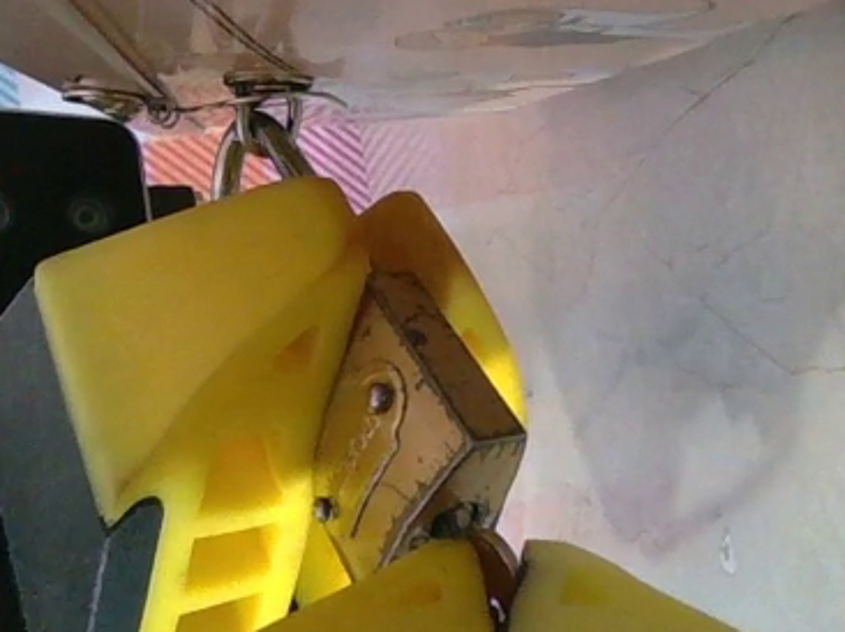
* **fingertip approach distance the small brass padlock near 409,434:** 0.9 cm
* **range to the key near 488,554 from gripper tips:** 0.9 cm
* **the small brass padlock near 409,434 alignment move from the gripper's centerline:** left 0.9 cm / up 1.3 cm
